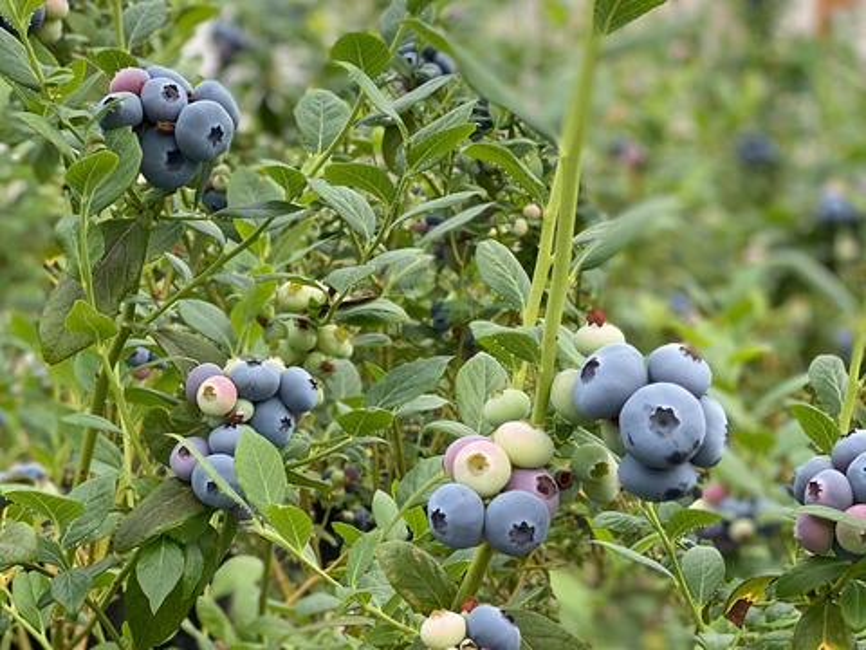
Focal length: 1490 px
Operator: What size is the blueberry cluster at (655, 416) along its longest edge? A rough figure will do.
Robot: 0.04 meters
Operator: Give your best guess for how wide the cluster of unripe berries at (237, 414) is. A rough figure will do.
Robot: 0.04 meters
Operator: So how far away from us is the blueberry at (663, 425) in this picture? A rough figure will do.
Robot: 0.32 meters
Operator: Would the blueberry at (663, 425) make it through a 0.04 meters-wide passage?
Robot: Yes
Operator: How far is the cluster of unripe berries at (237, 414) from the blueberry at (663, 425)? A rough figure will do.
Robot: 0.12 meters
